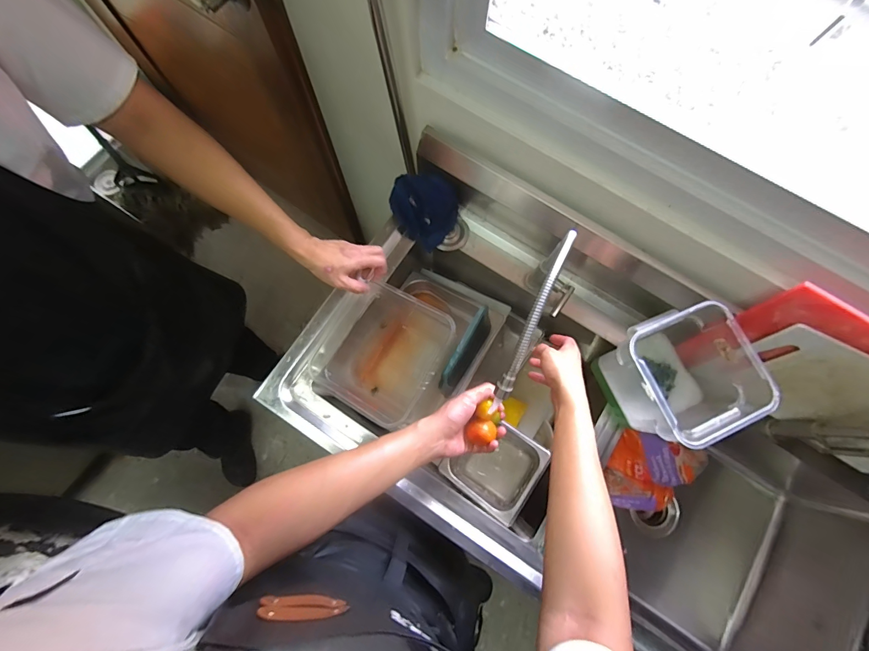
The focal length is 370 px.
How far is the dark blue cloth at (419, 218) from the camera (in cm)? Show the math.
Edge pixels: (426, 174), (427, 251)
Real span ≈ 16.1 cm
Apparent span = √((427 - 426)² + (251 - 174)²) = 77 px
Depth = focal length · real span / apparent span = 370 · 16.1 / 77 = 77.4 cm
